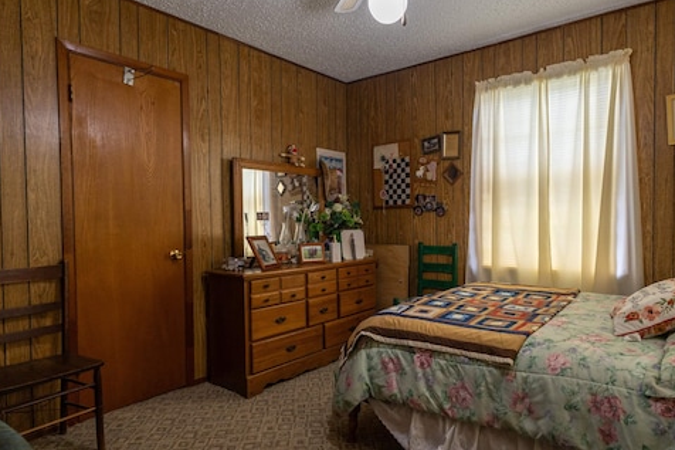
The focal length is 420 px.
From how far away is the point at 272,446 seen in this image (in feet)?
7.51

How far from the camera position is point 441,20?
2.99m

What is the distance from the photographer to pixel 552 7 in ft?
9.08

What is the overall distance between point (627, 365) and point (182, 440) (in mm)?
2238

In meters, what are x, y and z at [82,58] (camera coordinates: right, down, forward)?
(-1.51, -0.99, 2.68)

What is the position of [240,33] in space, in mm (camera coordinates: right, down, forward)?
(-724, -1454, 3299)

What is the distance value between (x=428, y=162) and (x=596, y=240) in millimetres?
1530

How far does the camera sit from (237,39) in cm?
341

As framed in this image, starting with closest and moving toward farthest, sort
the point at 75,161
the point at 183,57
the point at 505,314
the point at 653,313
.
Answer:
the point at 653,313
the point at 505,314
the point at 75,161
the point at 183,57

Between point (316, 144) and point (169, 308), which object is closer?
point (169, 308)

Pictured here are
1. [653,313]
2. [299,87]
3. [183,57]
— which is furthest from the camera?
[299,87]

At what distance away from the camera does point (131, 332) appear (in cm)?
287

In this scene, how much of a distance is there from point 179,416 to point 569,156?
318 centimetres

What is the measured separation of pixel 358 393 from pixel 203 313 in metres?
1.60

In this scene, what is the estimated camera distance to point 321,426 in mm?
2470

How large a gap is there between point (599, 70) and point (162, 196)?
317cm

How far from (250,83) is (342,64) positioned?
0.88m

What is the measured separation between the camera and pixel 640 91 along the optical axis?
270 cm

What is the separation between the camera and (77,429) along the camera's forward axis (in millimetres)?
2572

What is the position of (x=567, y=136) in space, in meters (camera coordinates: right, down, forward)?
(1.70, -0.65, 2.98)

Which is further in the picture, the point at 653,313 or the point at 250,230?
the point at 250,230

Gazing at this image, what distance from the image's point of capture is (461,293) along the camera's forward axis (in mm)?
2689

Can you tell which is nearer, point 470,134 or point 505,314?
point 505,314
